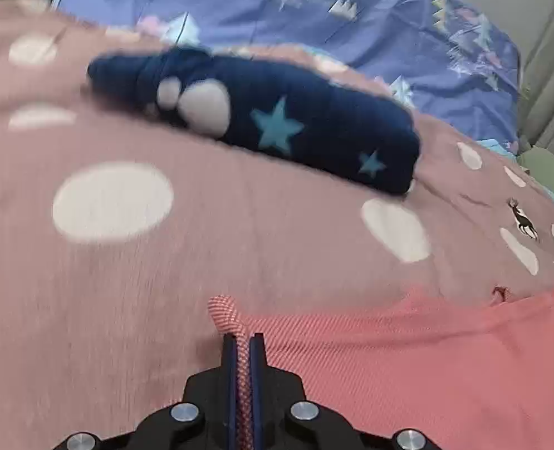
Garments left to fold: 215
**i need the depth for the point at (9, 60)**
29.5 cm

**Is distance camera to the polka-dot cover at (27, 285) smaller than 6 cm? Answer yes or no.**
no

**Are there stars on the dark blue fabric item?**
Yes, there are

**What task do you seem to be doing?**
I seem to be handling or folding a piece of cloth on a bed.

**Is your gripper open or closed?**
Closed, pinching some fabric

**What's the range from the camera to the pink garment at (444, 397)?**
14.4 cm

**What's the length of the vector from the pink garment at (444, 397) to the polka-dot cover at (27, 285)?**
21.0 cm

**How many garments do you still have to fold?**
I still have 215 garments to fold.

